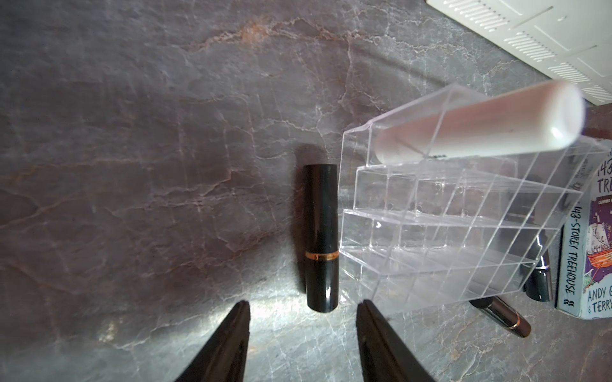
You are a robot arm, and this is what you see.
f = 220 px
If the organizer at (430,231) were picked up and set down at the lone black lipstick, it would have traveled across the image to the left.
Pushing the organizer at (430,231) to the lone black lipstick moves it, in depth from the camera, closer
